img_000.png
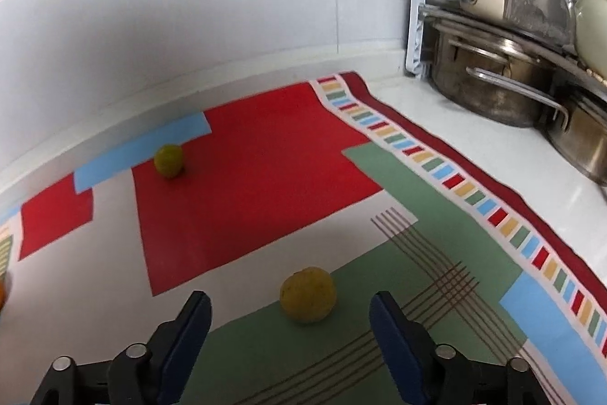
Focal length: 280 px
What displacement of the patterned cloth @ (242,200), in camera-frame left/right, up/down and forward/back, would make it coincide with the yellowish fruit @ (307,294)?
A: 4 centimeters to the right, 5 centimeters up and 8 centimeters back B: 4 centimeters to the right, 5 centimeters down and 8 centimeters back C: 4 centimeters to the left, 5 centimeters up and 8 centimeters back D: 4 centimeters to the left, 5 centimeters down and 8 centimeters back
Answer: B
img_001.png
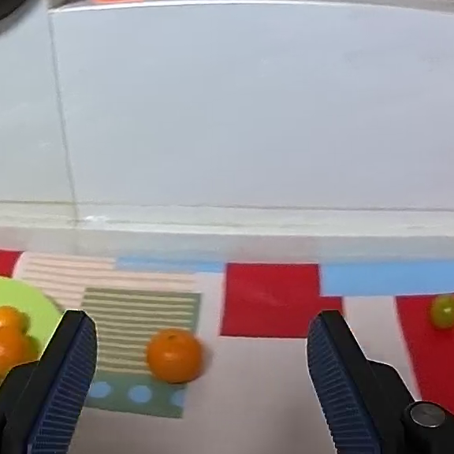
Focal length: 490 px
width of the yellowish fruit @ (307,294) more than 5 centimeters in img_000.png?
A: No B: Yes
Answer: A
